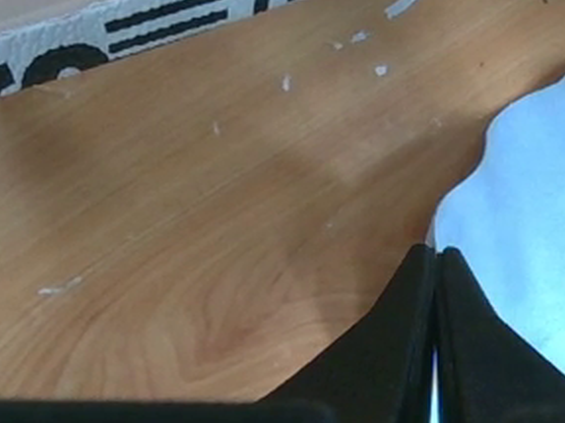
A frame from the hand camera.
point (554, 343) vs point (63, 152) closest - Point (63, 152)
point (319, 250) camera depth - 16.6cm
point (319, 60) depth value - 15.4cm
point (203, 339) depth estimate - 16.6cm
camera depth of point (528, 193) - 17.4cm
point (32, 278) depth estimate - 15.5cm
